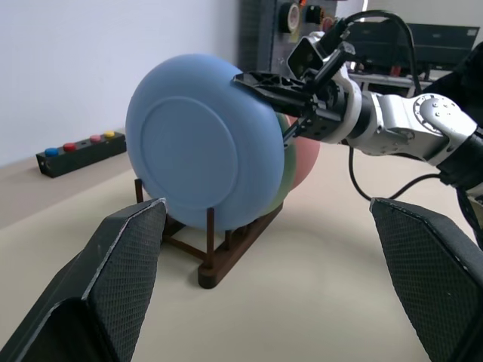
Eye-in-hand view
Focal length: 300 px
true width of the blue plate at (205, 142):
15.6 cm
